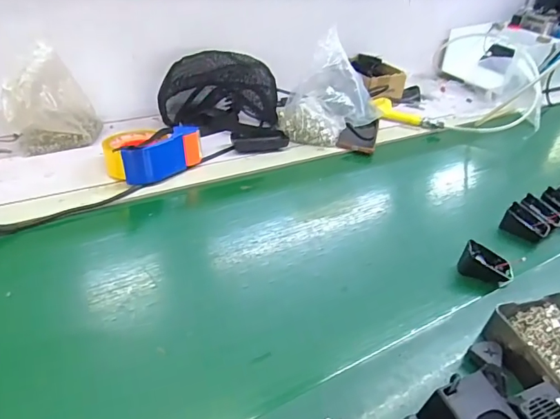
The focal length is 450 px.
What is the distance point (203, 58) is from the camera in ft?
2.87

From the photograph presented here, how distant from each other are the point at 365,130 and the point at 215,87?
360 millimetres

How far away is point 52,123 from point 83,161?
0.253 feet

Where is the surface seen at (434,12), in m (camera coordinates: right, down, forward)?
(0.432, -0.551, 1.252)

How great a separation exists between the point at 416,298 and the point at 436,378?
135 millimetres

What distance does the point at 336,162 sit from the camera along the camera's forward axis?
89.2cm

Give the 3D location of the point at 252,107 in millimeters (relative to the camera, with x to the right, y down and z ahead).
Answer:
(-59, -223, 977)

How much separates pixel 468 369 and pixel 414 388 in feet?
0.24

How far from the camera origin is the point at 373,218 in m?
0.74

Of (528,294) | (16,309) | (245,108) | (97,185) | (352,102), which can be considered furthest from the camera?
(245,108)

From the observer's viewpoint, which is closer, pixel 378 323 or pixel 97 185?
pixel 378 323

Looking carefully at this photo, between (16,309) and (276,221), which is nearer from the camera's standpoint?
(16,309)

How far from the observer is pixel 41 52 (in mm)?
728

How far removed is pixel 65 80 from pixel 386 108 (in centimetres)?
69.2

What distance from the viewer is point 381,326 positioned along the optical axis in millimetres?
554

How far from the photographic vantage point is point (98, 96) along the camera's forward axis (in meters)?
0.90

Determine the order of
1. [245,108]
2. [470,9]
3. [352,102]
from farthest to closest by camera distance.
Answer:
[470,9], [245,108], [352,102]

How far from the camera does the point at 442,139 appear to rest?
42.16 inches

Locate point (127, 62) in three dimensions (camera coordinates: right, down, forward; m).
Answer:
(-0.305, -0.296, 0.901)

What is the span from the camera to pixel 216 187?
2.508ft

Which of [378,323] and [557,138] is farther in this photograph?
[557,138]

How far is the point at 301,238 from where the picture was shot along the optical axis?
26.38 inches

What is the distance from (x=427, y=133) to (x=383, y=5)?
42.7 centimetres
